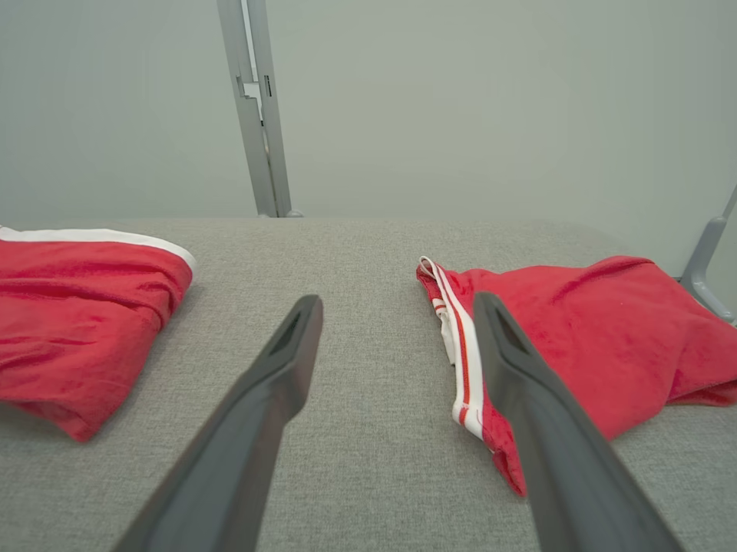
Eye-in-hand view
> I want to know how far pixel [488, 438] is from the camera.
Approximately 192 millimetres.
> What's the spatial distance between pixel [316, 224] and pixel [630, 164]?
Approximately 668 millimetres.
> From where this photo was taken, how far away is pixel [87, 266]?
Approximately 271 millimetres.
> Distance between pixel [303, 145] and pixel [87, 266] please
Approximately 541 millimetres.
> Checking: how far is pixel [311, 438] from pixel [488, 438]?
Approximately 96 millimetres.
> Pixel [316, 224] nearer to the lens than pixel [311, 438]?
No.
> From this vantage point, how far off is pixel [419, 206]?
Approximately 802 millimetres.
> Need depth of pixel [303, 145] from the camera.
Approximately 746 millimetres.
